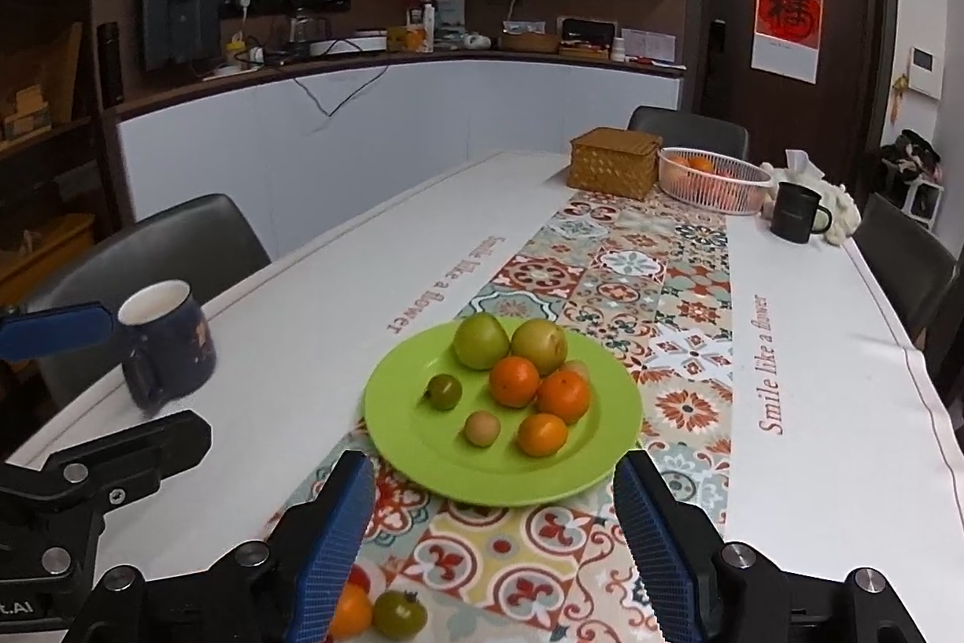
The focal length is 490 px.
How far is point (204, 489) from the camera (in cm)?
29.9
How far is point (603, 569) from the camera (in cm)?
26.6
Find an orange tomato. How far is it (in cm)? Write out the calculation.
Position in the image: (515, 378)
Opposite edges: (502, 404), (524, 358)
Size in the image = √((524 − 502)² + (404 − 358)²) = 51 px
True size ≈ 3.9 cm
Depth = focal length × true size / size in the image = 490 × 3.9 / 51 = 37.5 cm
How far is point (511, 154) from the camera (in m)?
1.147
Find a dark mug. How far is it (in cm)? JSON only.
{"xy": [170, 352], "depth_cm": 35.2}
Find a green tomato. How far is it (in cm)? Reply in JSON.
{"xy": [401, 615], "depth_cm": 21.7}
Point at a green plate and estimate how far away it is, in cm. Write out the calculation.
Position in the image: (423, 441)
Opposite edges: (364, 404), (639, 427)
Size in the image = √((639 − 364)² + (427 − 404)²) = 276 px
True size ≈ 20.7 cm
Depth = focal length × true size / size in the image = 490 × 20.7 / 276 = 36.8 cm
